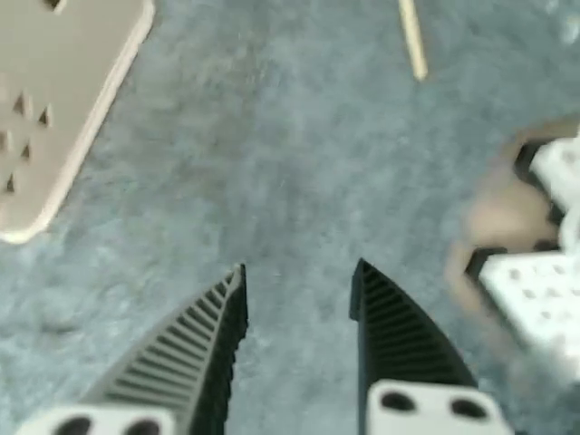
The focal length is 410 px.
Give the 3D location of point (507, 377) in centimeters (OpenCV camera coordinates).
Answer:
(10.1, 7.2, 18.9)

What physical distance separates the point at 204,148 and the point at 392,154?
91 mm

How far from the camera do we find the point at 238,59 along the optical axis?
202 millimetres

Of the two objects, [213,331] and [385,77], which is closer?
[213,331]

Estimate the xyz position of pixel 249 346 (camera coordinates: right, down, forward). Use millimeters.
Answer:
(-18, 60, 193)

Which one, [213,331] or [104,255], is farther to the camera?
[104,255]

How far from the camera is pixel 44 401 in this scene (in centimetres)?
19.9

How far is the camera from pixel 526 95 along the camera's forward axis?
19.9cm

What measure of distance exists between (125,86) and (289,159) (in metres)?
0.091

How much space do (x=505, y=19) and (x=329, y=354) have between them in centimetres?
18.3

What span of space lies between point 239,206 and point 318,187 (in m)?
0.039

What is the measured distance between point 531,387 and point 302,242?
125 mm

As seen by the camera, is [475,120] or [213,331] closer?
[213,331]

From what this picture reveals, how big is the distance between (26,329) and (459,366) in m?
0.203

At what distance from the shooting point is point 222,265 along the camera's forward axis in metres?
0.194

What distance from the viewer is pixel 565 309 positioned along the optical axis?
18.1cm

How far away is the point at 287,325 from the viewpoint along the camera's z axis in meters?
0.191

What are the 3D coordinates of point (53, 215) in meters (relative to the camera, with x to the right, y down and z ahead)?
(-0.115, -0.002, 0.202)

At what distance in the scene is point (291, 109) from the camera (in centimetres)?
19.7

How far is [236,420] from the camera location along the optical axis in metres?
0.193

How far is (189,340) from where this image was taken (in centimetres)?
9.5
